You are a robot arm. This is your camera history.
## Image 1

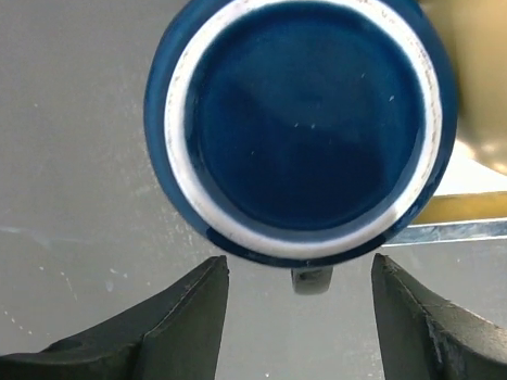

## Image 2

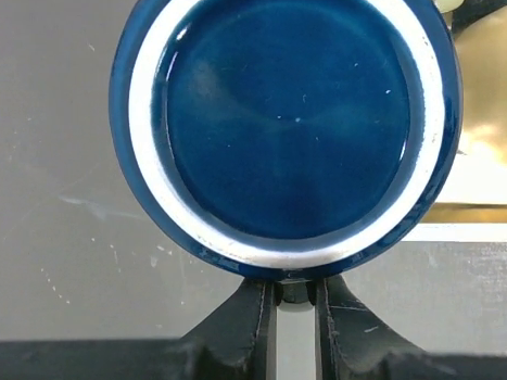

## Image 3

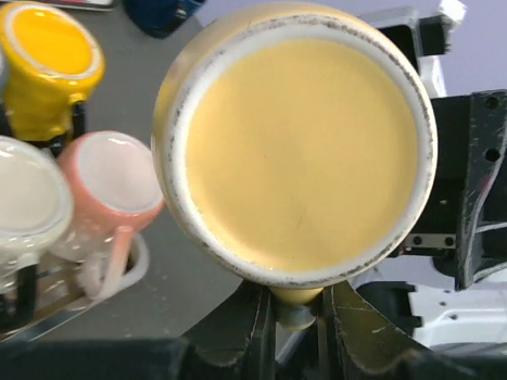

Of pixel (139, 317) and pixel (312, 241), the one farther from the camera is pixel (139, 317).
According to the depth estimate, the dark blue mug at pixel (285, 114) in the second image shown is 0.093m from the camera.
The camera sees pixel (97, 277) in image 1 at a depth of 0.245m.
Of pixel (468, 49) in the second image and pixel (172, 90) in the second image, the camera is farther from pixel (468, 49) in the second image.
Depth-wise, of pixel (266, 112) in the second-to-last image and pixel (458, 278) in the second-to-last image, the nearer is pixel (266, 112) in the second-to-last image.
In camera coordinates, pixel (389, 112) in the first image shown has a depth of 0.105m.
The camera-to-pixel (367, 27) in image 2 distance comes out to 0.086m.
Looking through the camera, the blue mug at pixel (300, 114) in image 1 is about 0.107m away.
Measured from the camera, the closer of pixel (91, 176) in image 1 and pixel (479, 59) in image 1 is pixel (479, 59) in image 1.
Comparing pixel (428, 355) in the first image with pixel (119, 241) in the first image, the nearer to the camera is pixel (428, 355) in the first image.
